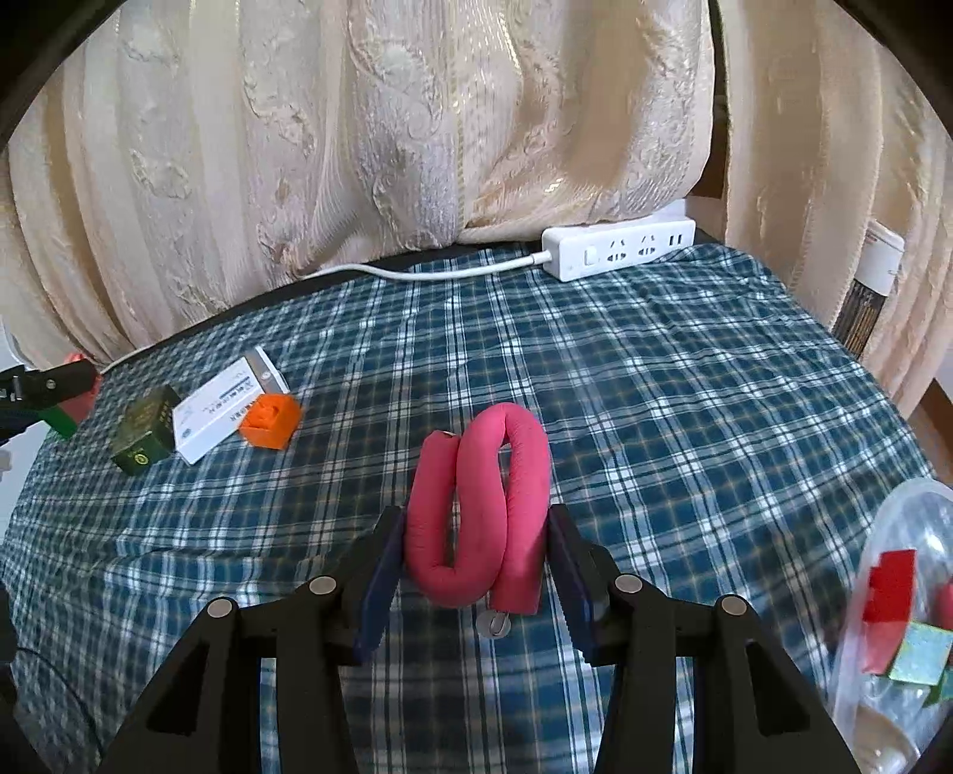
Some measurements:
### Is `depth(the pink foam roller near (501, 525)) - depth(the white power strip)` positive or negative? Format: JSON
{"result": "negative"}

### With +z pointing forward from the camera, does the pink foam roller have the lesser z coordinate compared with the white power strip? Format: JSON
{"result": "yes"}

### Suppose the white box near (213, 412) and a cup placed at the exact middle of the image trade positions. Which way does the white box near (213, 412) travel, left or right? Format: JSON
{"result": "right"}

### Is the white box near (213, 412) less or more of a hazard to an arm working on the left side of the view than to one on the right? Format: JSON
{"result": "more"}

